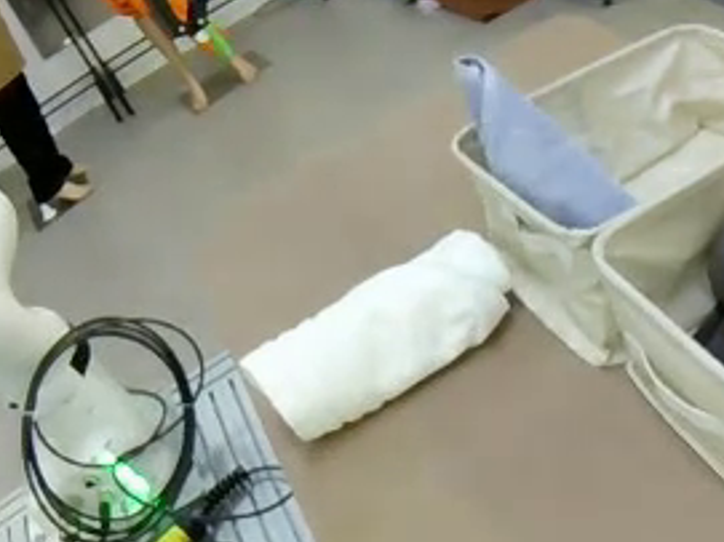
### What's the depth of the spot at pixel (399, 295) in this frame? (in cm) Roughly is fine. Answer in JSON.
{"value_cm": 82}

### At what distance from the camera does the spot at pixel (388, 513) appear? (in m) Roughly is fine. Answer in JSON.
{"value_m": 0.75}

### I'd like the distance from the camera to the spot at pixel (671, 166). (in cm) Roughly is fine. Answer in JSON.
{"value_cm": 91}

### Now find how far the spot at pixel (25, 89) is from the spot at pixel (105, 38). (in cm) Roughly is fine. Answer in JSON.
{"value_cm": 107}

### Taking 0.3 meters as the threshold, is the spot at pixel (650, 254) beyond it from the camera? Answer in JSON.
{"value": true}

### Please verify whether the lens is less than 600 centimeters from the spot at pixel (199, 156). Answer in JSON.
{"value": true}

